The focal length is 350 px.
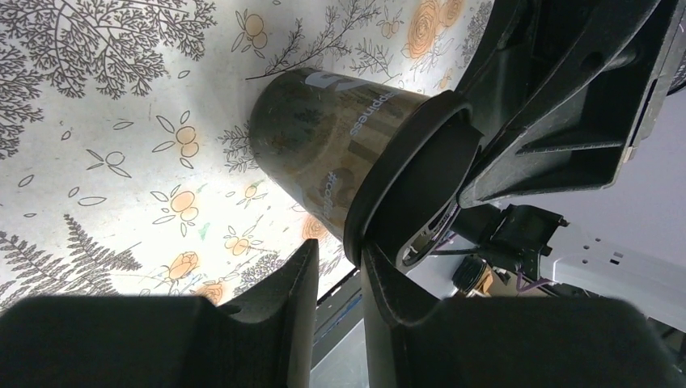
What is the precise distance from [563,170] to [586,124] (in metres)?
0.025

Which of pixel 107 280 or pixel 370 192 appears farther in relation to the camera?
pixel 107 280

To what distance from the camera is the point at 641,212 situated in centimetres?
65.5

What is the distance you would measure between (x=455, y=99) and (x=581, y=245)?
36.9cm

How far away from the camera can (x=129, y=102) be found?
13.7 cm

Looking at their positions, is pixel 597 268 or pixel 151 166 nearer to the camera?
pixel 151 166

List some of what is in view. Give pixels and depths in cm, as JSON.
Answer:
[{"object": "cup wall", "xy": [323, 137], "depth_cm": 15.2}, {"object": "lid", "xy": [412, 185], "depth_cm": 13.3}]

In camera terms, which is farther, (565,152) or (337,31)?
(337,31)

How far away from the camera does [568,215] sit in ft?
2.501

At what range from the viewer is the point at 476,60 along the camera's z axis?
189 mm

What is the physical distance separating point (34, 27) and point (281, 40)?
0.097m

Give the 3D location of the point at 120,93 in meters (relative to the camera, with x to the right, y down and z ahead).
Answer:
(-0.087, -0.040, 0.133)

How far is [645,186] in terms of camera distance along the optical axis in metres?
0.628

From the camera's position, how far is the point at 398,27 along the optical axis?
9.34 inches

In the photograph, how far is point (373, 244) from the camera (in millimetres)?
133

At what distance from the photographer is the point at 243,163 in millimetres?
197

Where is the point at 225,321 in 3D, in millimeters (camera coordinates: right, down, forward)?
(-14, 15, 42)

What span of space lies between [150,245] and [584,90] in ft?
0.727
